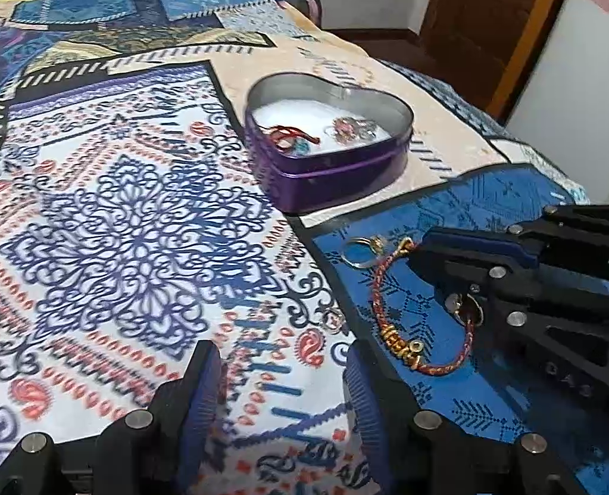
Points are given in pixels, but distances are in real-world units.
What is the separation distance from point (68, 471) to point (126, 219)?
0.464 feet

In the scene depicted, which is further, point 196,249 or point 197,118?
point 197,118

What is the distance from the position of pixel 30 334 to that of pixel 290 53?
314 millimetres

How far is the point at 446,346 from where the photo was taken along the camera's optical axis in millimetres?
150

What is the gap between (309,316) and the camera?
0.501 feet

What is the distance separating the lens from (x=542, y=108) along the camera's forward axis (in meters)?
0.942

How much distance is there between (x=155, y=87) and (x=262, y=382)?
230mm

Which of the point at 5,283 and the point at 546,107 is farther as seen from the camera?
the point at 546,107

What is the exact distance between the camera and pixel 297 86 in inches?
9.01

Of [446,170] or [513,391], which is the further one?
[446,170]

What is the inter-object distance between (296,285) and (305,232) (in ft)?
0.111

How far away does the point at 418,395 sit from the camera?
134 mm

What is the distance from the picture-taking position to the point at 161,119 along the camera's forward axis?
233 mm

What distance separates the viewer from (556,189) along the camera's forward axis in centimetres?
22.7

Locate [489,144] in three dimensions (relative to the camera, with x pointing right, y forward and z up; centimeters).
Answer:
(14.2, 24.7, 7.9)

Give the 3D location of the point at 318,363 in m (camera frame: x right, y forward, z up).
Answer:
(0.006, 0.139, -0.045)

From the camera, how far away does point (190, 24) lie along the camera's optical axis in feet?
1.749
